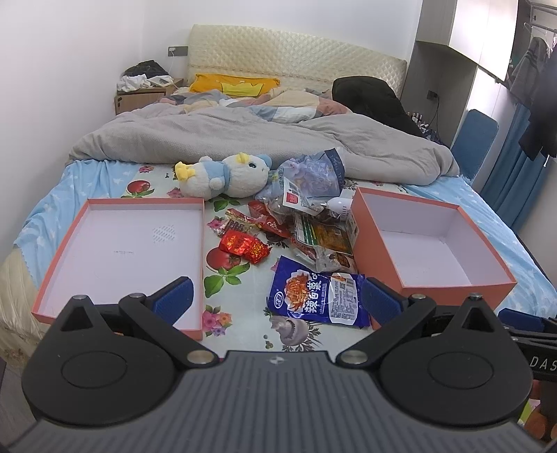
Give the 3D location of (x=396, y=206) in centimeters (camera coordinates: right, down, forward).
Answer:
(30.0, -3.2, 61.3)

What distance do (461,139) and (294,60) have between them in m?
1.496

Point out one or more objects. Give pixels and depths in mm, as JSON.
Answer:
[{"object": "orange box", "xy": [383, 251], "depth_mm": 424}]

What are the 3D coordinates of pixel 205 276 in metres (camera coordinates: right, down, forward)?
(-0.133, 0.105, 0.460)

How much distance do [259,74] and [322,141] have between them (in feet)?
4.104

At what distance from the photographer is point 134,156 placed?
28.76 inches

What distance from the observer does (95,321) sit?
6.7 cm

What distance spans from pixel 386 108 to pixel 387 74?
948 millimetres

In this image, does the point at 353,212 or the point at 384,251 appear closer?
the point at 384,251

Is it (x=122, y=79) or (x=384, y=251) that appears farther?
(x=122, y=79)

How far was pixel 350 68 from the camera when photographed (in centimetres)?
180.7

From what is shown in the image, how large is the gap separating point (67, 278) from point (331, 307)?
19.82 inches

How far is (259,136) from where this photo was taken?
0.863 m

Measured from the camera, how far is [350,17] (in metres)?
1.593

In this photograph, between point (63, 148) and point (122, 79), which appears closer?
point (63, 148)

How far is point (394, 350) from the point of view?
0.194ft

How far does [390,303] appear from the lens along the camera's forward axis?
0.341 feet

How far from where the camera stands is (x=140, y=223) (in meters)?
0.536
